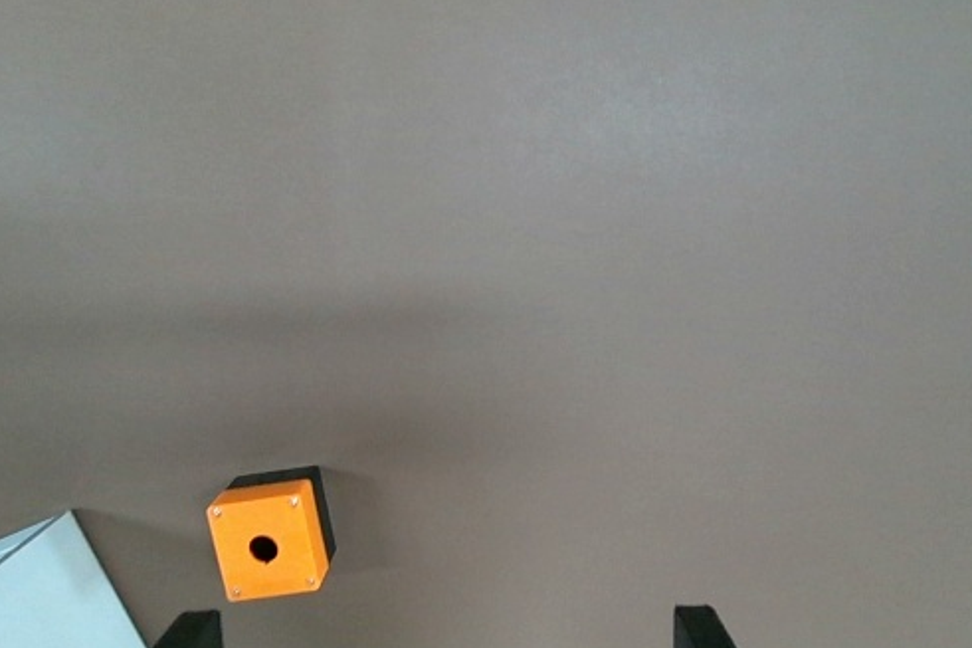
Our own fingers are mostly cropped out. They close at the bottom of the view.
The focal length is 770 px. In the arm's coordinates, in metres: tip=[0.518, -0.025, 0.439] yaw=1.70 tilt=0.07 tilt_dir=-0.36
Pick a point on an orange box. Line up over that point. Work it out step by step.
Orange box: pixel (268, 524)
Spot straight below the gripper: (497, 317)
Offset right in the image ≈ -0.172 m
Offset up in the image ≈ -0.146 m
Image right, in the arm's axes = (cos(yaw), sin(yaw)) = (cos(1.70), sin(1.70)) = (-0.129, 0.992)
Image up, in the arm's axes = (-sin(yaw), cos(yaw)) = (-0.992, -0.129)
Move = offset right · image right + offset up · image up = -0.172 · (-0.129, 0.992) + (-0.146) · (-0.992, -0.129) = (0.167, -0.152) m
Target = tip + move = (0.518, -0.025) + (0.167, -0.152) = (0.685, -0.177) m
Length of the move = √(0.167² + (-0.152)²) = 0.226 m
Lined up before the move (within 0.02 m)? 0.226 ≥ 0.02, so no
